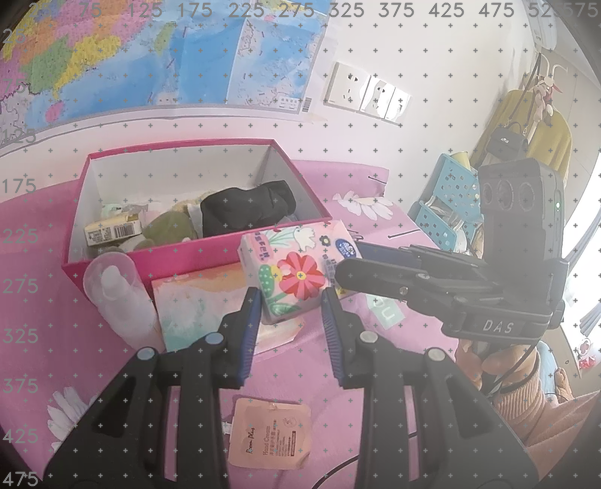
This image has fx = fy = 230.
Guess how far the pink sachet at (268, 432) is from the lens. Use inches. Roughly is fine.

about 6 inches

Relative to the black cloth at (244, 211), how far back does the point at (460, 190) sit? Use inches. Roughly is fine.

about 17 inches

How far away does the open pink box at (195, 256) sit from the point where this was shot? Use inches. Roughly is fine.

about 8 inches

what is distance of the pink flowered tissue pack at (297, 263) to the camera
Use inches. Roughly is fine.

about 5 inches

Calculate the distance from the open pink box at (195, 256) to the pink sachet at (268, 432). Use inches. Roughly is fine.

about 7 inches

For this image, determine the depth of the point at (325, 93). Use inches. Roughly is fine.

about 14 inches

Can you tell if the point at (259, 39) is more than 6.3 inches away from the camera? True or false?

true

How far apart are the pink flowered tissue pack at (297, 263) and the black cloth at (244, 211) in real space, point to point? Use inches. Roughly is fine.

about 4 inches

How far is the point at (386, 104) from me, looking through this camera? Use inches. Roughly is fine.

about 16 inches

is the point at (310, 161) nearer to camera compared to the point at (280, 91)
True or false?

false

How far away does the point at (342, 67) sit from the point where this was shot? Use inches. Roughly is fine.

about 12 inches

